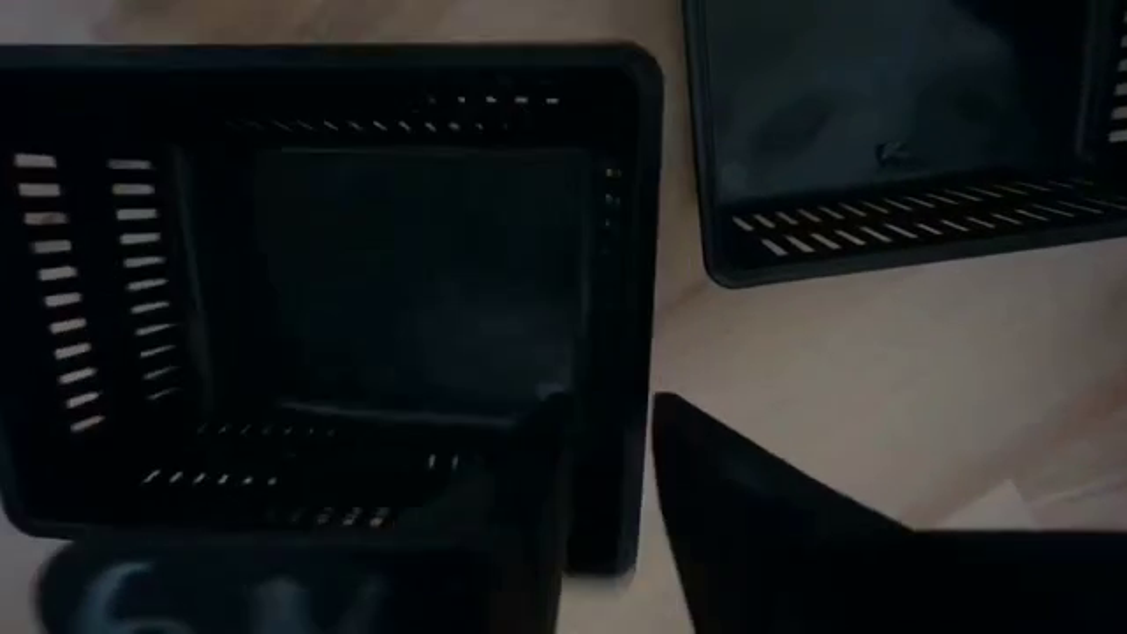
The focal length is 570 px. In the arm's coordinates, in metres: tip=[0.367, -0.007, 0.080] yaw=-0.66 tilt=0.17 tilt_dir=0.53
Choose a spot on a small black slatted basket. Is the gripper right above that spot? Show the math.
Small black slatted basket: at (317, 282)
Spot straight below the gripper: (588, 344)
Gap right in the picture ≈ -0.084 m
Gap up in the picture ≈ 0.018 m
Picture right, in the arm's axes = (cos(yaw), sin(yaw)) = (cos(-0.66), sin(-0.66)) = (0.790, -0.613)
Picture up, in the arm's axes = (-sin(yaw), cos(yaw)) = (0.613, 0.790)
Move = gap right × picture right + gap up × picture up = -0.084 × (0.790, -0.613) + 0.018 × (0.613, 0.790) = (-0.055, 0.066) m
Goal = tip + move = (0.367, -0.007) + (-0.055, 0.066) = (0.312, 0.059) m
Length of the move = √((-0.055)² + 0.066²) = 0.086 m
Lined up (within 0.02 m)? 0.086 ≥ 0.02, so no
